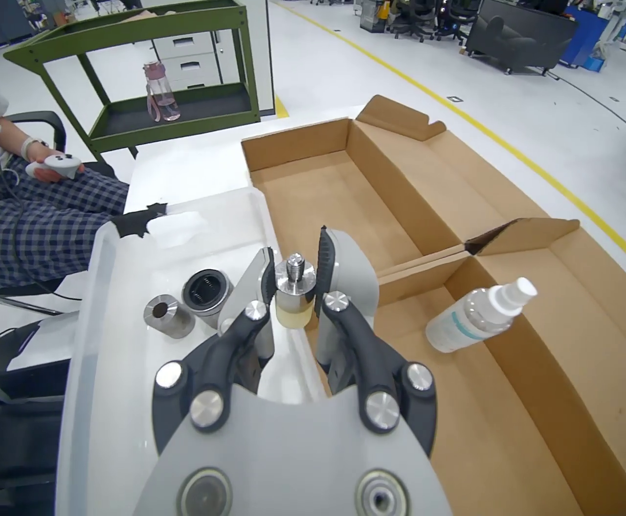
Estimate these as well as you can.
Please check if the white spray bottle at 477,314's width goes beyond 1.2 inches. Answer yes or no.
yes

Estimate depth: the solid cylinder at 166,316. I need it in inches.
9.9 inches

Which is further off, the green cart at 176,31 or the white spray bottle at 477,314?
the green cart

